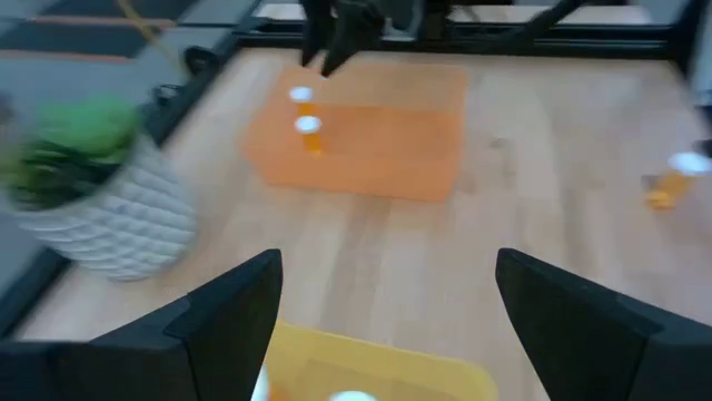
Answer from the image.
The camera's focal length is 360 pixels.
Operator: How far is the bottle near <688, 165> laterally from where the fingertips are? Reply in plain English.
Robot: Laterally, the bottle near <688, 165> lies away from the gripper tips by 306 millimetres to the right.
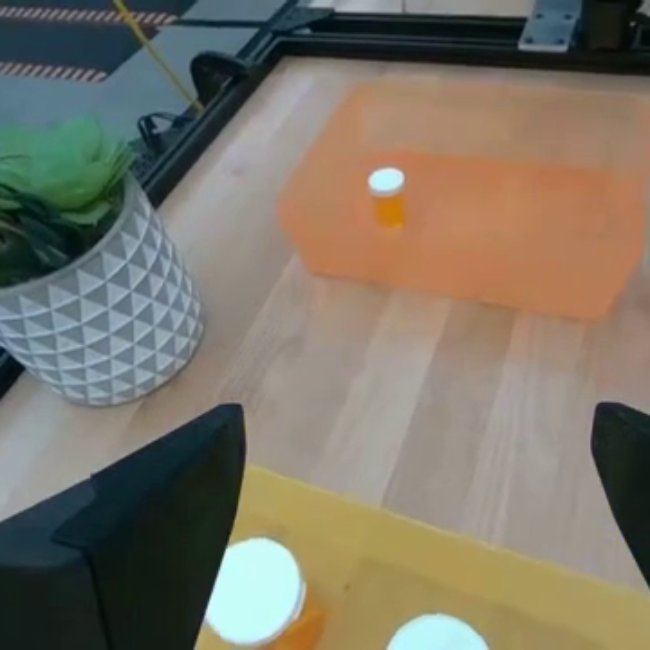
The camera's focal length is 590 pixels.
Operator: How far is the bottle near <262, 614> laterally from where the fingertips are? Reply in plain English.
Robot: Laterally, the bottle near <262, 614> lies away from the gripper tips by 56 millimetres to the left.
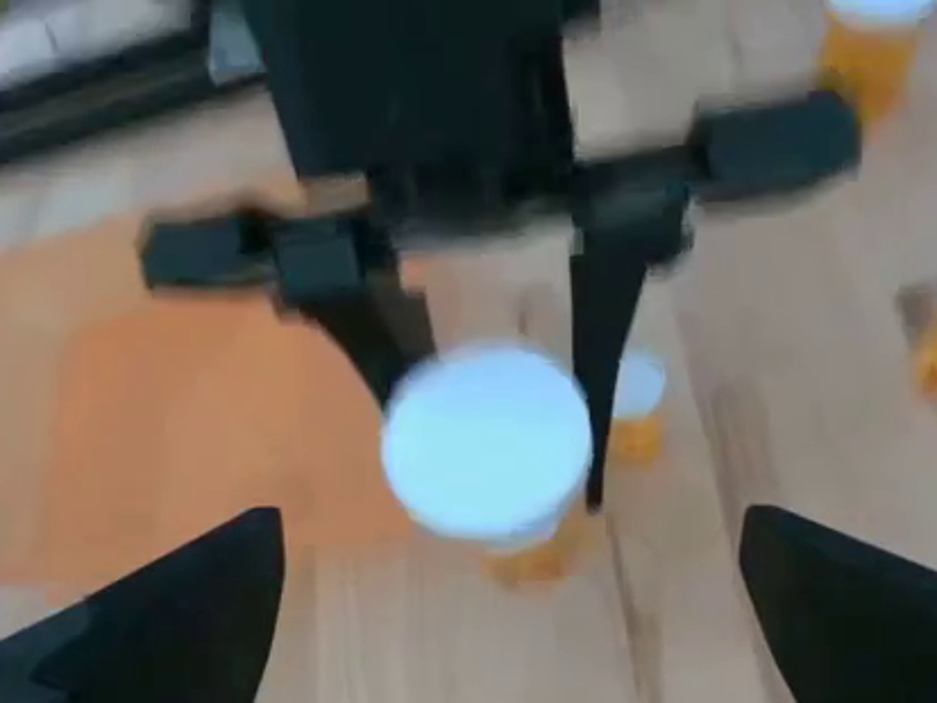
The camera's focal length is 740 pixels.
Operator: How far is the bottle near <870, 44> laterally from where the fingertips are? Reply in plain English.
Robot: Laterally, the bottle near <870, 44> lies away from the gripper tips by 177 millimetres to the right.
